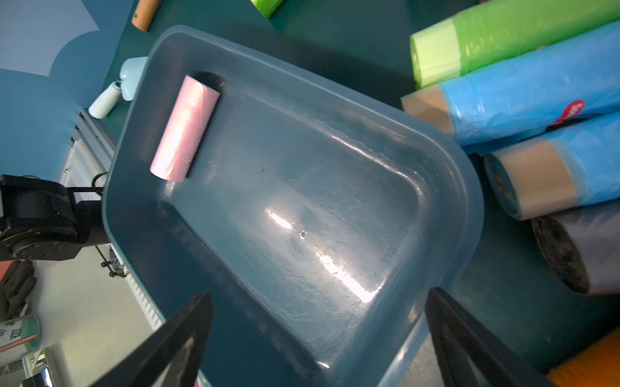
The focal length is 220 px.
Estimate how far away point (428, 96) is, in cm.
15.3
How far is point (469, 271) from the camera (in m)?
0.172
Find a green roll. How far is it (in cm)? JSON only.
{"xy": [498, 30], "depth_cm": 14.2}
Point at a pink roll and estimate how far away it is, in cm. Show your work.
Pixel: (197, 98)
Edges: (164, 179), (203, 84)
Apparent span = √((203 - 164)² + (179 - 84)²) = 103 px
True span ≈ 12.5 cm
Distance = focal length · true span / apparent span = 220 · 12.5 / 103 = 26.7 cm
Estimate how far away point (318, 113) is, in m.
0.219
